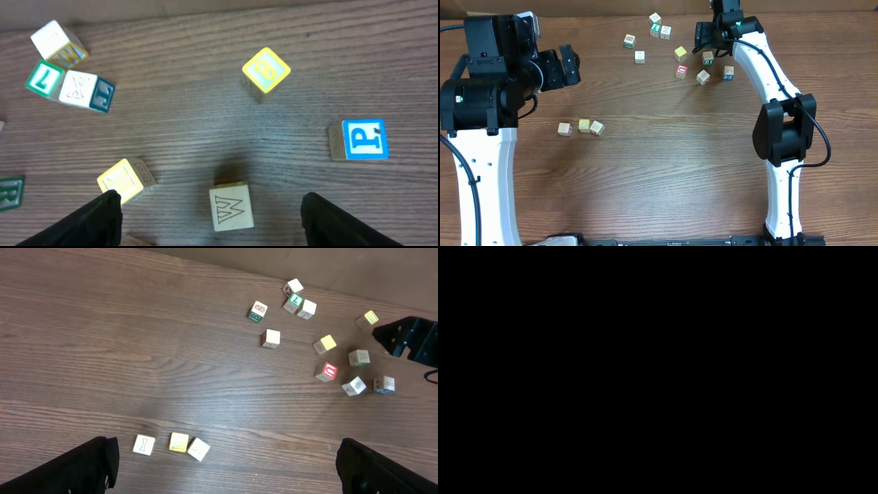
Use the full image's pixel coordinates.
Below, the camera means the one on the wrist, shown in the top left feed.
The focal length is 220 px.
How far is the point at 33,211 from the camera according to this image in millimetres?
211

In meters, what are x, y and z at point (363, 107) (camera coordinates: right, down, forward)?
(0.127, -0.013, 0.192)

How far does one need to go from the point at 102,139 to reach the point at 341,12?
26.2cm

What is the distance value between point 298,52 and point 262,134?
0.085 m

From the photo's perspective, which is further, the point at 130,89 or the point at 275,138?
the point at 130,89

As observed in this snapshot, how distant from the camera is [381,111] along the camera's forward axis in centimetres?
19.0

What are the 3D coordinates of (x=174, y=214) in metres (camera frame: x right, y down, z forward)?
(-0.038, 0.082, 0.196)

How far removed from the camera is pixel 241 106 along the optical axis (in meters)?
0.206

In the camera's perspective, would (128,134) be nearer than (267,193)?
No

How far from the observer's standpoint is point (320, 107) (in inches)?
7.76

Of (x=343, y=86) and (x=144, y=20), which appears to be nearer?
(x=343, y=86)

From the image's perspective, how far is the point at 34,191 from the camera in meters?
0.215

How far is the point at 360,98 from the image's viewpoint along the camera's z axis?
0.638 feet

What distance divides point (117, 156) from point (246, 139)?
0.123 meters

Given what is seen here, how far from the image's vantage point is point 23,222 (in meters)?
0.211

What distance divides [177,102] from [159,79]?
0.031m

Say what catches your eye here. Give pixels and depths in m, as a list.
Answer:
- yellow-faced cube (123, 179): 0.174 m

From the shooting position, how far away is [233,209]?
162 mm
